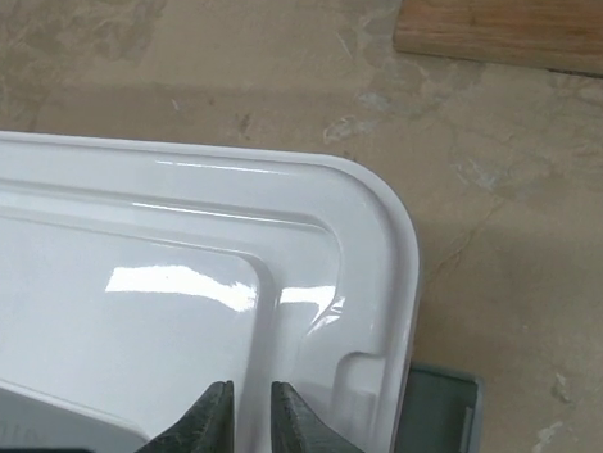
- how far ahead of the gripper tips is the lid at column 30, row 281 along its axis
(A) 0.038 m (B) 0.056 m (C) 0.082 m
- (B)
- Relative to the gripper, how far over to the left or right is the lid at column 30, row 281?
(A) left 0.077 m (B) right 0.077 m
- (A)
